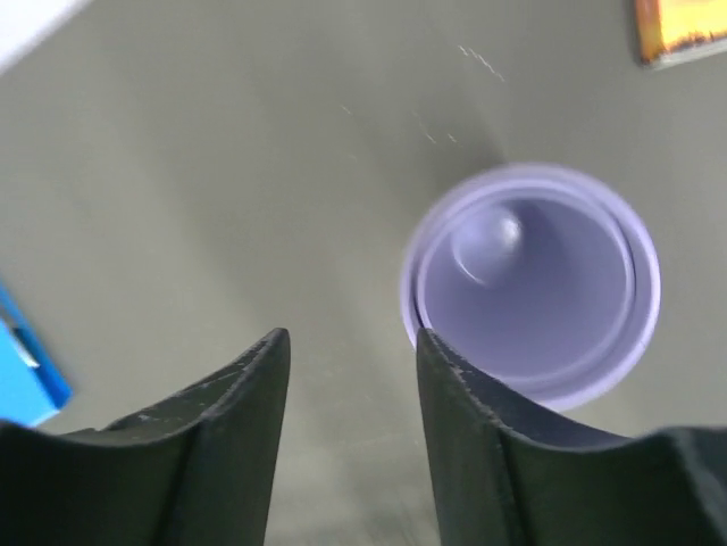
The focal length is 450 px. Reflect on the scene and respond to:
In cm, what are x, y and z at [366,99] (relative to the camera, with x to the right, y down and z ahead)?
(0.2, -10.8, 27.1)

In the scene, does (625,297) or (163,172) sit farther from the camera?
(163,172)

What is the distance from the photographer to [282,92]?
11.05 inches

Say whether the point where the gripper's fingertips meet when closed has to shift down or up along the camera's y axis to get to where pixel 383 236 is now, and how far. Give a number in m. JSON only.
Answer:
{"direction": "up", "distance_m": 0.047}

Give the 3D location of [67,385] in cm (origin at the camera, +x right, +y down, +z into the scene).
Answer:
(-25.4, 9.3, 37.7)

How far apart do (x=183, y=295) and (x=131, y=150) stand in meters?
0.109

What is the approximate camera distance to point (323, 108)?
0.912 ft

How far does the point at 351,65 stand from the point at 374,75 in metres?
0.015

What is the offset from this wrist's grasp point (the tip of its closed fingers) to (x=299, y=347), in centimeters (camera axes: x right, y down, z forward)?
(-4.3, 3.1, 17.4)

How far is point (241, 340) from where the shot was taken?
331 mm

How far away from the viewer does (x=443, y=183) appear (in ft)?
0.900

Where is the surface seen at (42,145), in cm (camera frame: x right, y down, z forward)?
(-23.7, -9.7, 32.5)

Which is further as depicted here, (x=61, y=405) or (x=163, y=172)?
(x=61, y=405)

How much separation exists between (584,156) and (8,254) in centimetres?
43.0

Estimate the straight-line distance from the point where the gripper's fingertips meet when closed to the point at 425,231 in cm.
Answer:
4.7

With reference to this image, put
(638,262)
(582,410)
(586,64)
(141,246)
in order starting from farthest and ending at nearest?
(141,246) > (582,410) > (586,64) > (638,262)

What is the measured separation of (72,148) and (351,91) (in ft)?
0.694

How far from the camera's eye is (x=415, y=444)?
0.323 m

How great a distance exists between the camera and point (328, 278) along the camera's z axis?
12.01 inches

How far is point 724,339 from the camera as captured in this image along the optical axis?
0.864 feet

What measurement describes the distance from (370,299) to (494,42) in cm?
17.2

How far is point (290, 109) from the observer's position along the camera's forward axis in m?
0.282

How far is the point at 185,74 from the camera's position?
290 millimetres

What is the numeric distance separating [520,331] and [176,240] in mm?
244

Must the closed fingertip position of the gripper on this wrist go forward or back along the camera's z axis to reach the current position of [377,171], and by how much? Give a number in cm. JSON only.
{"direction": "forward", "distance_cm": 13.2}

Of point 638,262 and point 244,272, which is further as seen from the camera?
point 244,272

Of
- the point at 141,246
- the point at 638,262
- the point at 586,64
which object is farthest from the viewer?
the point at 141,246
